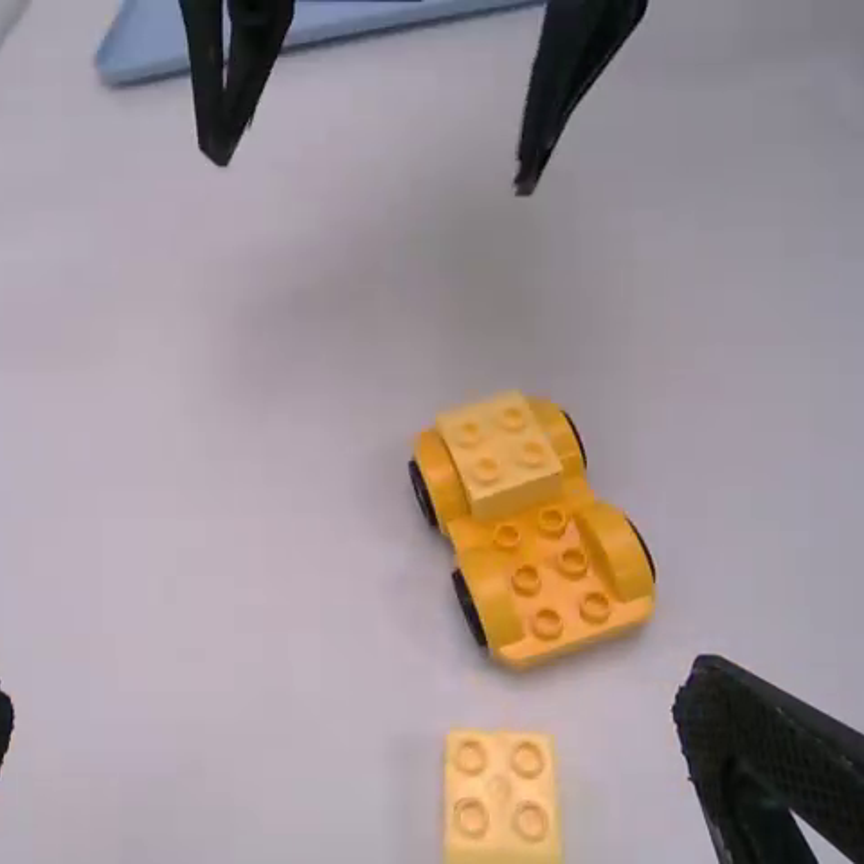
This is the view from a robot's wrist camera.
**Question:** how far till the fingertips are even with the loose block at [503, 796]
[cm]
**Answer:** 6.2 centimetres

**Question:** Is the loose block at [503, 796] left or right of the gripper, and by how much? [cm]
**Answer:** 4.7 centimetres to the right

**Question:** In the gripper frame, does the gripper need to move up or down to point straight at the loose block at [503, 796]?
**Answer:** down

